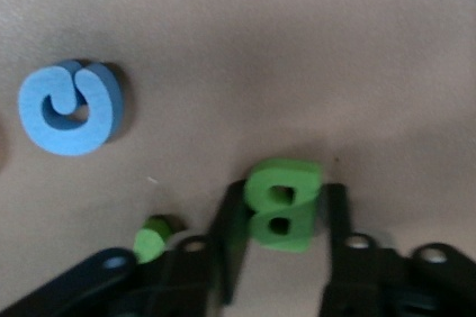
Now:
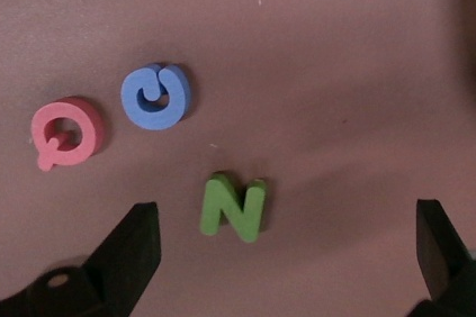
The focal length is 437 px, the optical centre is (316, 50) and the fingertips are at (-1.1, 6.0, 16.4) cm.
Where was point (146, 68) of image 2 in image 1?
[58, 66]
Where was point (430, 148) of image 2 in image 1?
[453, 208]
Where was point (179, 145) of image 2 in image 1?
[102, 177]
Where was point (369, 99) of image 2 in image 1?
[374, 132]
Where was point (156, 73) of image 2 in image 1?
[72, 75]
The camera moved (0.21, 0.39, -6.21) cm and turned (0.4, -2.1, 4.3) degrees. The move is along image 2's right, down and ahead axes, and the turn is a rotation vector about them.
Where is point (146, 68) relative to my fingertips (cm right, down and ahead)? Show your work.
Match in image 1: (58, 66)
Lens distortion: small
Corrected for the turn = (58, 66) rotated by (-0.4, 2.1, -4.3) degrees = (81, 87)
Parallax in x = 81 - 146 = -65 px
Pixels from centre = 81 - 316 = -235 px
Depth = (focal length * move right - pixels from centre * move ahead) / parallax = (437 * 0.21 - (-235) * (-6.21)) / (-65) = (91.77 - 1459.35) / (-65) = -1367.58 / (-65) = 21.0 cm
Right of the camera = (x - centre x) * depth / focal length = (146 - 316) * 21.0 / 437 = -8.2 cm
Down from the camera = (y - centre y) * depth / focal length = (68 - 50) * 21.0 / 437 = 0.9 cm
From the fingertips = (right, down, depth) - fingertips = (-8.2, 0.9, 21.0) - (-1.1, 6.0, 16.4) = (-7.1, -5.1, 4.6) cm
Between the fingers? no
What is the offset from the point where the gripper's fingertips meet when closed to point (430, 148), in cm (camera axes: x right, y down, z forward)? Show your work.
Match in image 1: (453, 208)
Lens distortion: small
Corrected for the turn = (453, 208) rotated by (-0.4, 2.1, -4.3) degrees = (483, 202)
Parallax in y = 202 - 148 = 54 px
Pixels from centre = 202 - 50 = 152 px
Depth = (focal length * move down - pixels from centre * move ahead) / parallax = (437 * 0.39 - 152 * (-6.21)) / 54 = (170.43 - (-943.92)) / 54 = 1114.35 / 54 = 20.6 cm
Right of the camera = (x - centre x) * depth / focal length = (430 - 316) * 20.6 / 437 = 5.4 cm
Down from the camera = (y - centre y) * depth / focal length = (148 - 50) * 20.6 / 437 = 4.6 cm
From the fingertips = (right, down, depth) - fingertips = (5.4, 4.6, 20.6) - (-1.1, 6.0, 16.4) = (6.5, -1.4, 4.2) cm
Between the fingers? no
